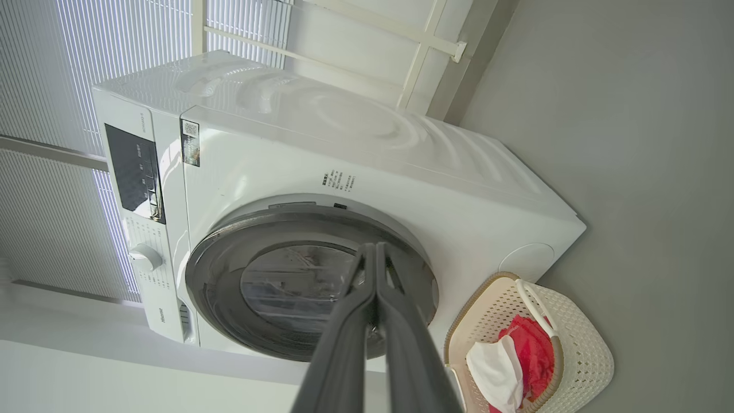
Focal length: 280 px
Operator: depth of point 127,49
Give it in meters. Tell me briefly.
Robot: Maybe 1.199 m.
Operator: What depth does the camera see point 662,331 at (meters)? Tell me briefly.
Robot: About 0.387 m.
Operator: Estimate the true distance between point 199,34 and point 654,223. Give it in meters. Tell me briefly.
Robot: About 1.489 m apart.
Operator: What is the depth value of point 654,223 (meters)? Tell me briefly.
Robot: That's 0.429 m.
Operator: Give me the range from the camera to point 505,34. Give it in meters. Tell me briefly.
Robot: 1.010 m from the camera.
